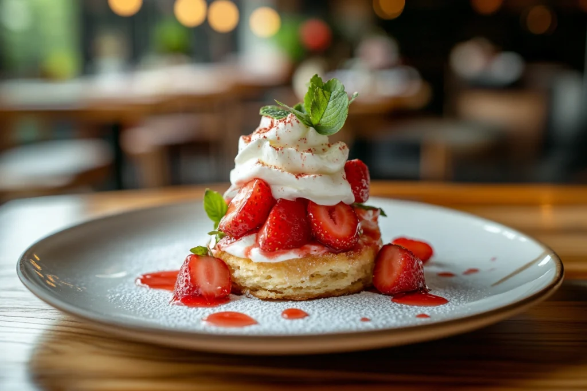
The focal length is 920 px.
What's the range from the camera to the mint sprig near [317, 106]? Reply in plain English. 448 mm from the camera.
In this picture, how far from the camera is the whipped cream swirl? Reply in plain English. About 457 mm from the camera.
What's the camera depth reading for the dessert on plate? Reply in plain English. Roughly 444 mm from the viewpoint.
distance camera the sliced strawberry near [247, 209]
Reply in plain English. Estimated at 443 mm.
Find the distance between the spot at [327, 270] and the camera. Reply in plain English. Depth: 443 mm.
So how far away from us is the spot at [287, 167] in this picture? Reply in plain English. 456 mm, roughly.
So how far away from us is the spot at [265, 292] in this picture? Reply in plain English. I'd say 444 mm.
